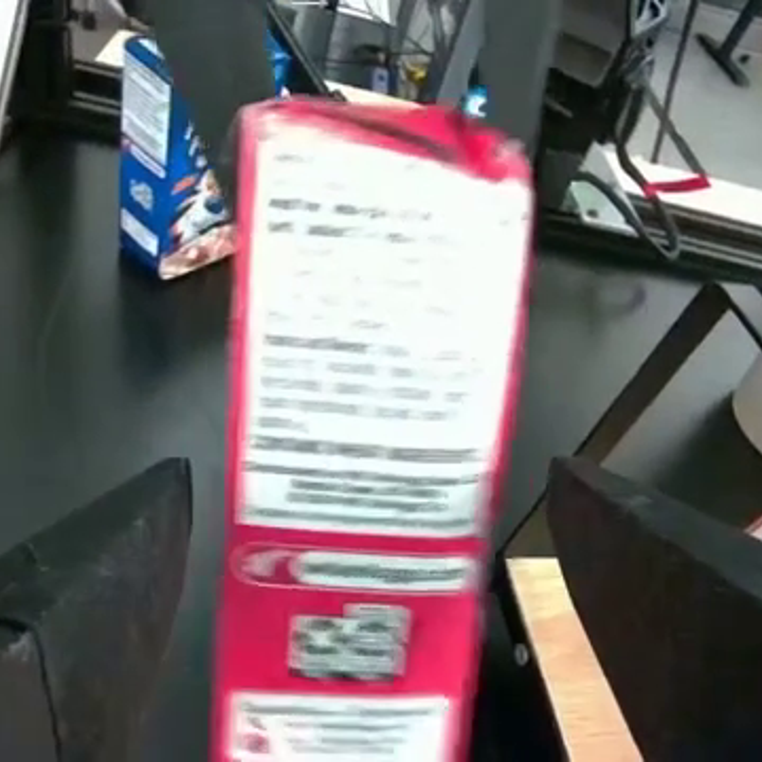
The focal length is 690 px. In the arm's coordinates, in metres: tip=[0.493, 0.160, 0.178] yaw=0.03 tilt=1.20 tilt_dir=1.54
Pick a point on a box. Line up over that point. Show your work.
Box: pixel (369, 403)
Where the gripper would land: (389, 497)
Gap right in the picture ≈ -0.008 m
Gap up in the picture ≈ -0.002 m
Picture right, in the arm's axes = (cos(yaw), sin(yaw)) = (cos(0.03), sin(0.03)) = (1.000, 0.030)
Picture up, in the arm's axes = (-sin(yaw), cos(yaw)) = (-0.030, 1.000)
Move = gap right × picture right + gap up × picture up = -0.008 × (1.000, 0.030) + (-0.002) × (-0.030, 1.000) = (-0.008, -0.002) m
Target = tip + move = (0.493, 0.160) + (-0.008, -0.002) = (0.485, 0.158) m
Distance to move = √((-0.008)² + (-0.002)²) = 0.008 m
Already lined up (within 0.02 m)? 0.008 < 0.02, so yes
